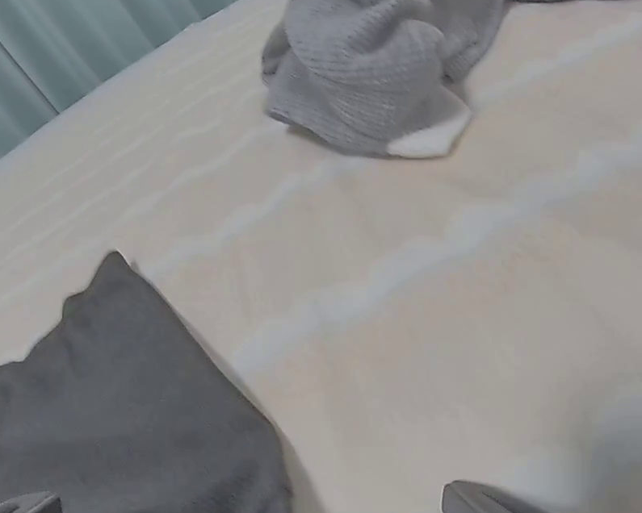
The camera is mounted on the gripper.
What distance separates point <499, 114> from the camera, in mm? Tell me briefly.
Seen from the camera, point <499, 114> lies at a depth of 184 mm.

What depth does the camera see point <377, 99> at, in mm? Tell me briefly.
The estimated depth of point <377, 99> from the camera is 166 mm.

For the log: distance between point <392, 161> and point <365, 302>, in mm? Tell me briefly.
Point <392, 161> and point <365, 302> are 76 mm apart.

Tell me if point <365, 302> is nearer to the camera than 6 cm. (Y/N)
N

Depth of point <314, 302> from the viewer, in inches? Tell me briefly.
Relative to the camera, point <314, 302> sits at a depth of 5.7 in.

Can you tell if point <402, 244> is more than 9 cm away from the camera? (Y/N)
Y

